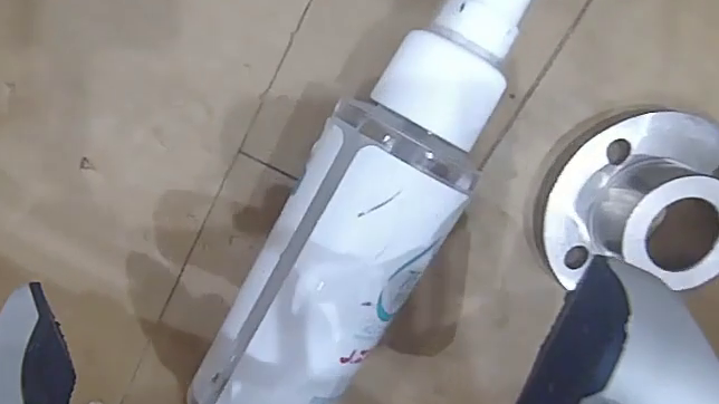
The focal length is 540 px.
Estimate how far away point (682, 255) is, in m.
0.132
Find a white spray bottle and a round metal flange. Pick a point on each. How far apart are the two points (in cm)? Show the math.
White spray bottle: pixel (387, 181), depth ≈ 11.6 cm
Round metal flange: pixel (655, 189), depth ≈ 12.4 cm
Gap across the image ≈ 6.6 cm
Depth gap = 12.4 − 11.6 = 0.8 cm
Straight-line distance = √(gap across the image² + depth gap²) = √(6.6² + 0.8²) = 6.6 cm
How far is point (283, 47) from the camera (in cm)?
13.9
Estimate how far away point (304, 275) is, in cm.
12.7
